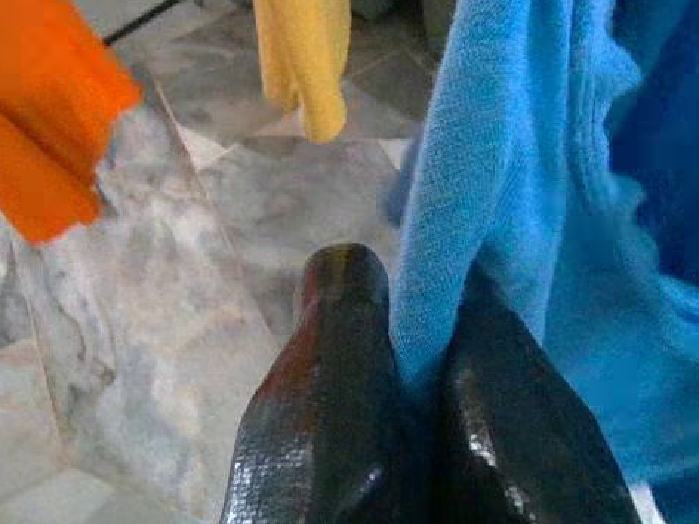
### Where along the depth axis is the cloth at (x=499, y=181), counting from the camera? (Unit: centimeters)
About 6.7 centimetres

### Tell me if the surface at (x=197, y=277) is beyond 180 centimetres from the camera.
No

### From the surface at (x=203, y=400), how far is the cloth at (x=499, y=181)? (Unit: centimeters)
About 78.7 centimetres

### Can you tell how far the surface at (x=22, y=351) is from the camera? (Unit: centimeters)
About 83.9 centimetres

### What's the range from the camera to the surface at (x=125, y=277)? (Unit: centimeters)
About 88.7 centimetres

